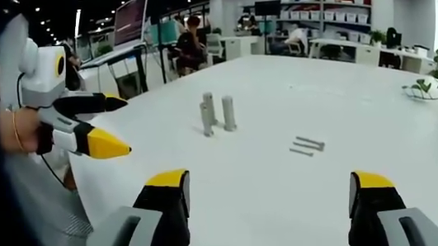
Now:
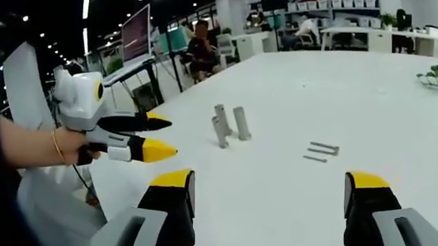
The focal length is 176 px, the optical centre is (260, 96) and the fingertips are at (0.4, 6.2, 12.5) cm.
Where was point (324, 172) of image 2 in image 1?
[311, 166]
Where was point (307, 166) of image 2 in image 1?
[293, 159]
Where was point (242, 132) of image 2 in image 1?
[228, 123]
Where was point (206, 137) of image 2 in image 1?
[191, 124]
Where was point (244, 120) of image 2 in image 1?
[232, 111]
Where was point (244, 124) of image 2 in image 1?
[231, 115]
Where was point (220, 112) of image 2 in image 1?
[208, 100]
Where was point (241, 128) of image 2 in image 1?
[227, 119]
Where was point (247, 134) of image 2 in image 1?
[233, 125]
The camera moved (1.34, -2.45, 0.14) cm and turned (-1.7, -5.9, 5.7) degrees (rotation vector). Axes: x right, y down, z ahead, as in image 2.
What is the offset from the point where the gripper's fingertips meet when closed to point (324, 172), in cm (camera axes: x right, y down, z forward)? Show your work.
Same point in image 1: (311, 166)
Lens distortion: too large to triangulate
Depth ≈ 22.4 cm
Right of the camera ≈ 9.1 cm
Down from the camera ≈ 10.9 cm
Offset = (right, down, depth) − fingertips = (9.1, 10.9, 22.4) − (0.4, 6.2, 12.5) = (8.7, 4.7, 9.9) cm
If I closed now, would that point be between the fingertips? no
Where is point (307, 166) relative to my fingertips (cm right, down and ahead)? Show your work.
Same point in image 1: (293, 159)
Lens distortion: too large to triangulate
Depth ≈ 24.3 cm
Right of the camera ≈ 7.0 cm
Down from the camera ≈ 10.5 cm
Offset = (right, down, depth) − fingertips = (7.0, 10.5, 24.3) − (0.4, 6.2, 12.5) = (6.6, 4.3, 11.8) cm
If I closed now, would that point be between the fingertips? no
